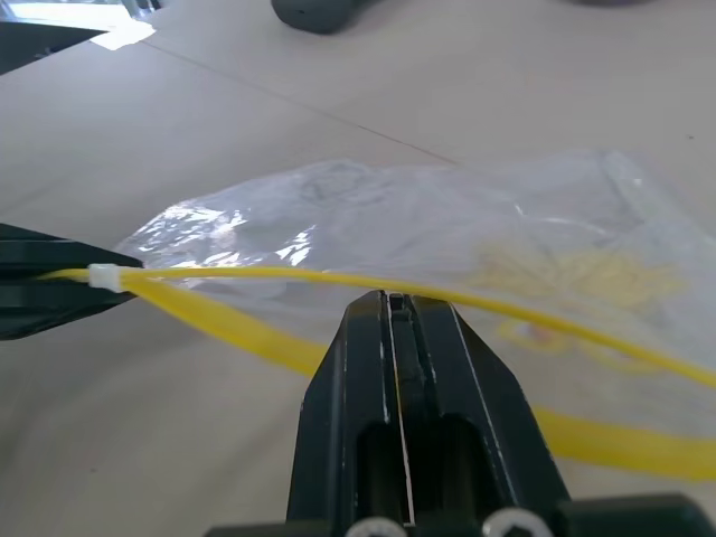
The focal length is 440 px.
1. How far is point x=229, y=465 away from point x=345, y=345, in m?
0.102 m
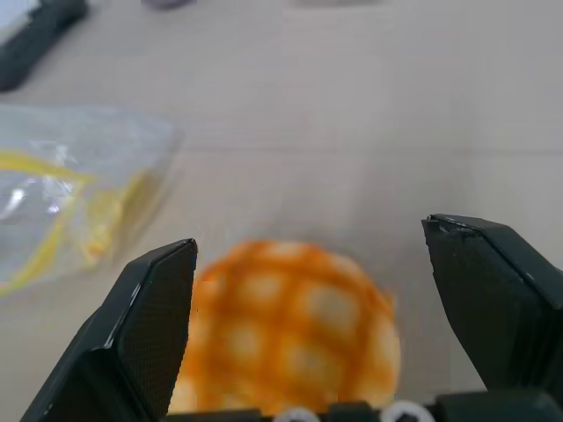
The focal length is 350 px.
2. How far is point x=303, y=329 away from point x=363, y=175, in m?
0.097 m
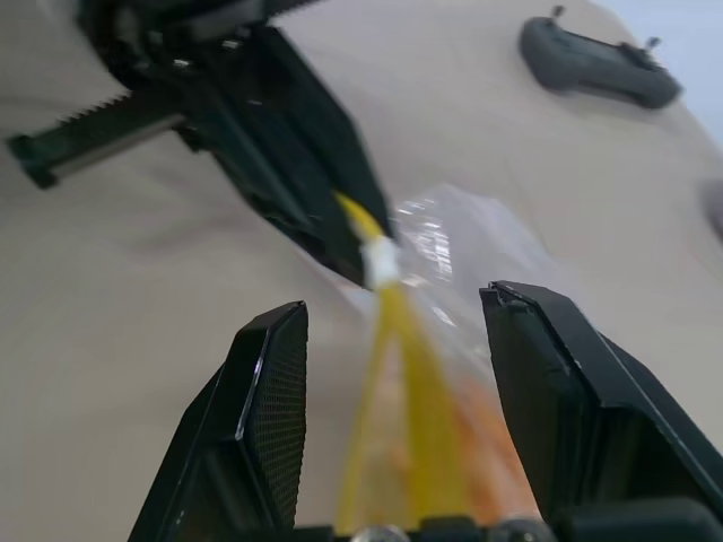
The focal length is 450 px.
3. How far is point x=698, y=202 away from point x=139, y=26, in m?
0.537 m
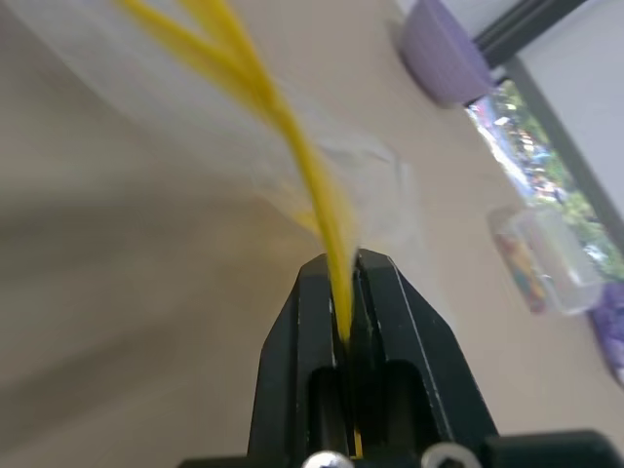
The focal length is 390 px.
4. How far is point x=534, y=317 away from point x=463, y=93, in m?
0.228 m
